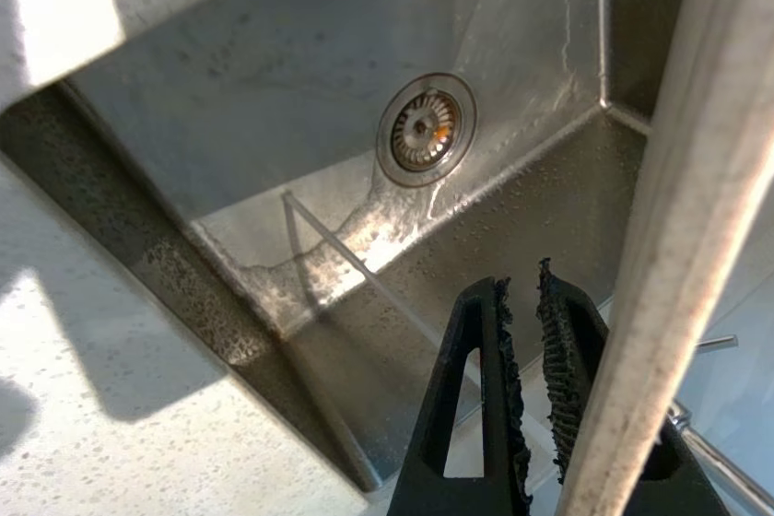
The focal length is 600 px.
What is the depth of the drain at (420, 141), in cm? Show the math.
Actual size ≈ 11.6 cm
Opposite edges: (401, 185), (451, 75)
Apparent size = √((451 - 401)² + (185 - 75)²) = 121 px
Depth = focal length · actual size / apparent size = 600 · 11.6 / 121 = 57.5 cm
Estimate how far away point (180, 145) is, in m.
0.443
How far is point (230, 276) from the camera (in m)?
0.534
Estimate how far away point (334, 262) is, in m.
0.607
